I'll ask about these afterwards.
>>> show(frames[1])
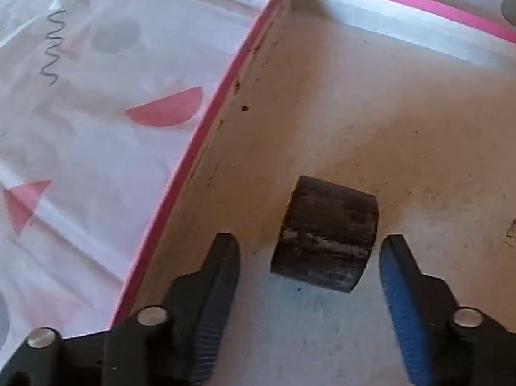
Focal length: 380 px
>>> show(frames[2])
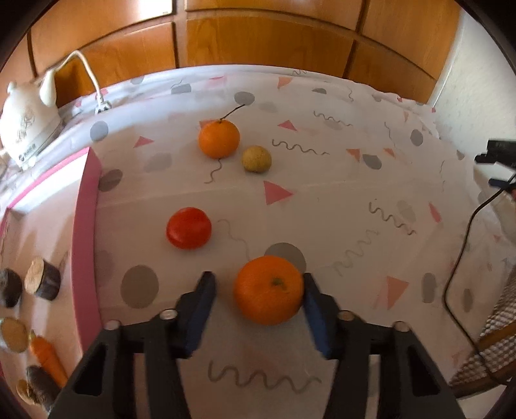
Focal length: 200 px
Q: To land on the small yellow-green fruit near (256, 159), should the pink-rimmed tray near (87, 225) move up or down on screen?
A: up
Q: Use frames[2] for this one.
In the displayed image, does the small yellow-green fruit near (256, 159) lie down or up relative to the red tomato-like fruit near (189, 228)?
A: up
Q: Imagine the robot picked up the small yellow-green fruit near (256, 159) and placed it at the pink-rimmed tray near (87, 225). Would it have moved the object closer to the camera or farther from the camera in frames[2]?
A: closer
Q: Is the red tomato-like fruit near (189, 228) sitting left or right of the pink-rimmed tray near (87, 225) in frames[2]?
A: right
